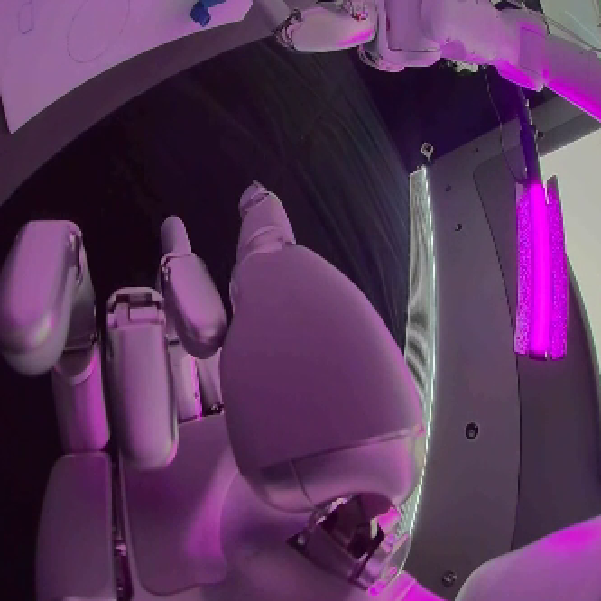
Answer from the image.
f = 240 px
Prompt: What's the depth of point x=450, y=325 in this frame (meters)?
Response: approximately 1.606 metres

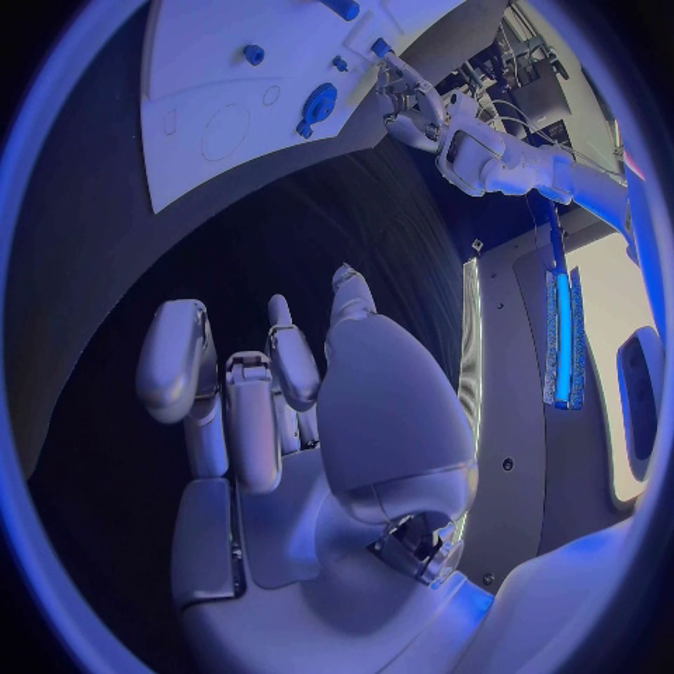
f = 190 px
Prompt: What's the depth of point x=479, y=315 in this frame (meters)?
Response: approximately 1.848 metres

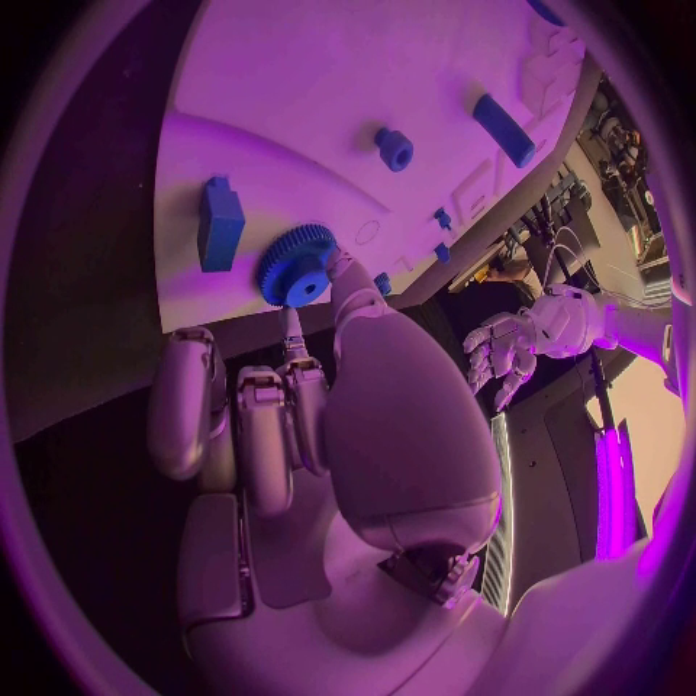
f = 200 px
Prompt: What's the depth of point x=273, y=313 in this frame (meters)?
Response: approximately 0.185 metres

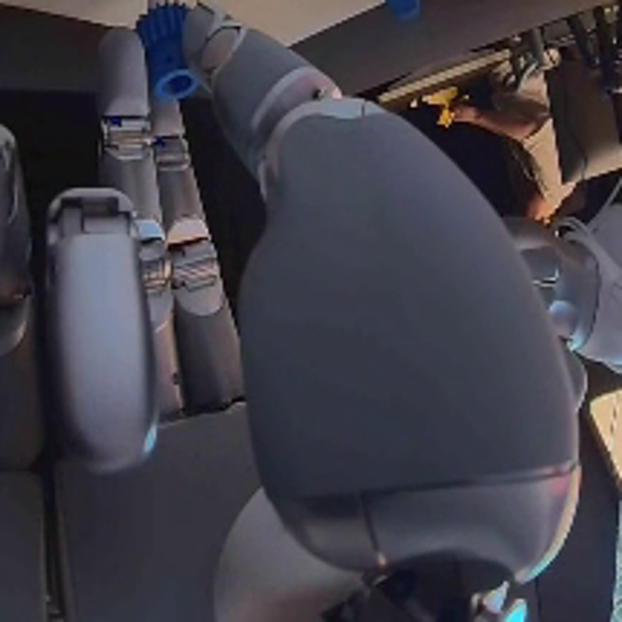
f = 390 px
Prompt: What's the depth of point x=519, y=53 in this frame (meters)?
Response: approximately 1.239 metres

